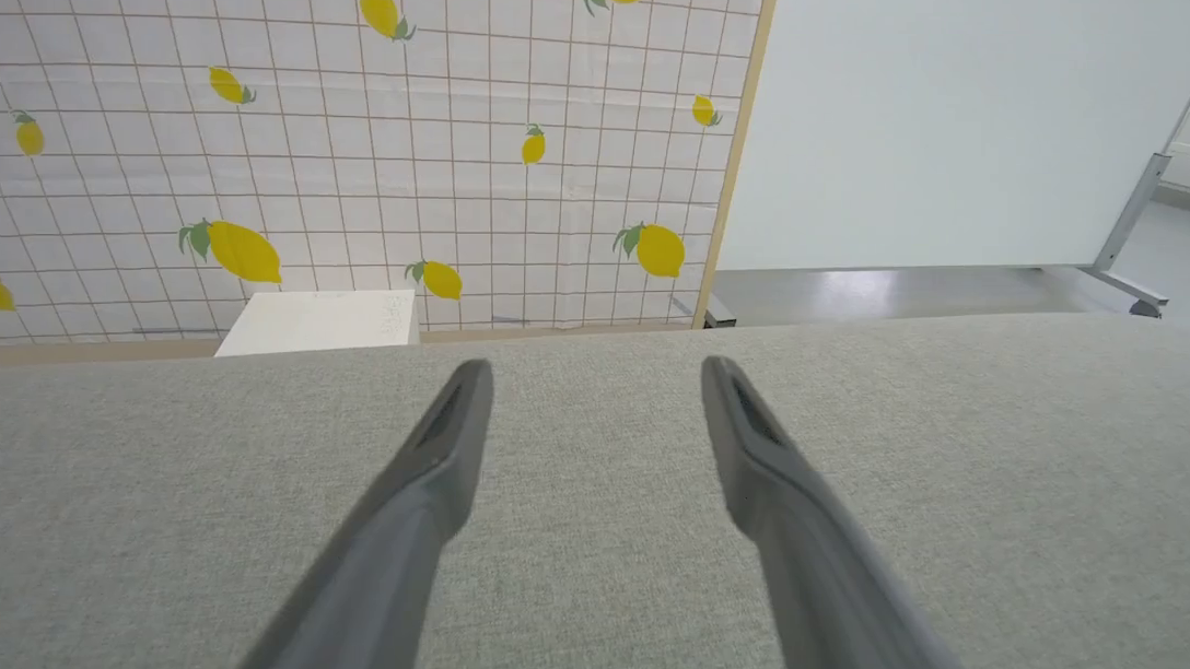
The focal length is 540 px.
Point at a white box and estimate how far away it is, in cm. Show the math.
Location: (289, 320)
Edge pixels: (233, 325), (413, 313)
Apparent span = √((413 − 233)² + (325 − 313)²) = 180 px
Physical span ≈ 23.4 cm
Distance from the camera = focal length × physical span / apparent span = 540 × 23.4 / 180 = 70.2 cm
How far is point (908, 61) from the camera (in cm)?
93.8
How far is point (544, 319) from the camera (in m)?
0.878
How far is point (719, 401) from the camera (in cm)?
10.7
